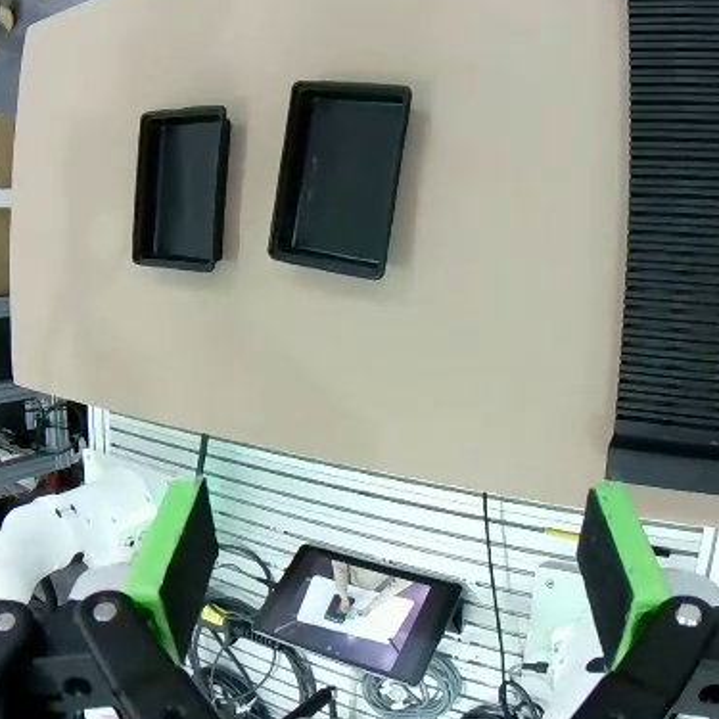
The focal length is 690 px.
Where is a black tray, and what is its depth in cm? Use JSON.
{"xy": [342, 154], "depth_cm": 70.3}
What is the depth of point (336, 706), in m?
0.920
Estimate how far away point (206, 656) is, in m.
1.055
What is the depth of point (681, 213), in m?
0.533
